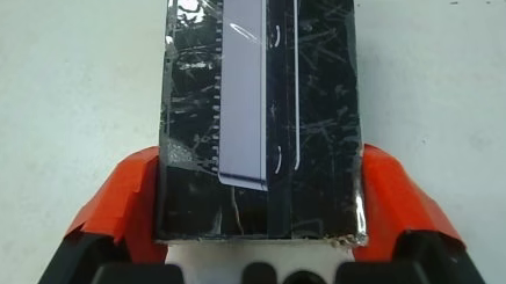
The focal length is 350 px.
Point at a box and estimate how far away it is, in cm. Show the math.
Location: (261, 126)
Edges: (165, 69), (355, 69)
Size in pixels = 355 − 165 = 190 px
Real size ≈ 6.1 cm
Distance from the camera = focal length × real size ÷ size in pixels = 350 × 6.1 ÷ 190 = 11.2 cm
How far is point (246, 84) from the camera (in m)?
0.109
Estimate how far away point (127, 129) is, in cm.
15.5
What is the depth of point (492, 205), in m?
0.133
